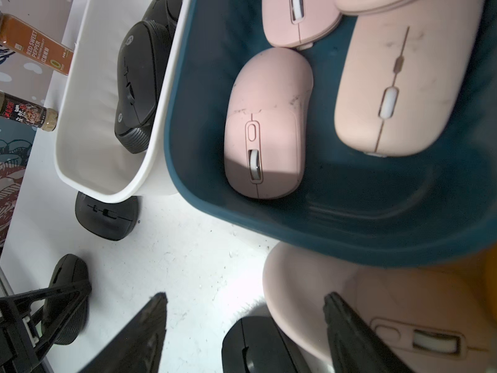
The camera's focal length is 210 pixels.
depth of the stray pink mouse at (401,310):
3.7 inches
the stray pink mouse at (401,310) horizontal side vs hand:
right
